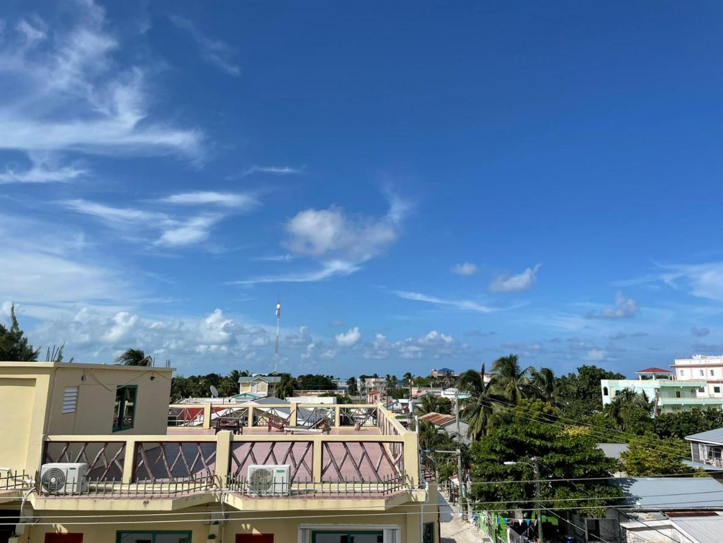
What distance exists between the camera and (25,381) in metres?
8.31

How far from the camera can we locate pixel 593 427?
154 feet

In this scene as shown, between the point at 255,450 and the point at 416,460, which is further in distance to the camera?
the point at 255,450

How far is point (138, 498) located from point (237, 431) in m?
6.41

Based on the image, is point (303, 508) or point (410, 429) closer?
point (303, 508)

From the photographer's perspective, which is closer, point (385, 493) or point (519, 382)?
point (385, 493)

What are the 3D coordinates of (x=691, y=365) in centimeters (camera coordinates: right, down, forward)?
(5466, 1560, 7625)

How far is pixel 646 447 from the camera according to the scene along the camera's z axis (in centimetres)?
3506

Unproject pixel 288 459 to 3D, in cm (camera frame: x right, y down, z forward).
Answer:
(-155, 397, 975)

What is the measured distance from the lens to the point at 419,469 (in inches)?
318

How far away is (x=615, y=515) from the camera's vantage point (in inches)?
1046

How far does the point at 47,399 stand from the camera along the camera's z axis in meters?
8.20

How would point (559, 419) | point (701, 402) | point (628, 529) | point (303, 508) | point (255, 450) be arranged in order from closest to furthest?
point (303, 508) < point (255, 450) < point (628, 529) < point (559, 419) < point (701, 402)

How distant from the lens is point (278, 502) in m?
7.34

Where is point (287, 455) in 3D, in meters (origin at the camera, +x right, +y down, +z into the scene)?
(-1.27, 3.14, 7.90)

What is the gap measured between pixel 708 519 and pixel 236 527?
2552 centimetres

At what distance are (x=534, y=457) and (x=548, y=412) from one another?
20060 millimetres

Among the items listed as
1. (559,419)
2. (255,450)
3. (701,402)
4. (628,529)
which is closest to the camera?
(255,450)

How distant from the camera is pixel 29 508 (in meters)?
7.71

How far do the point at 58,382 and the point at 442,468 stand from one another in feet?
138

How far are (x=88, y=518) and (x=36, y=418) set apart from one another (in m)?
1.97

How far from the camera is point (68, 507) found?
7.30 m

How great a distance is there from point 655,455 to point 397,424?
33.7 metres
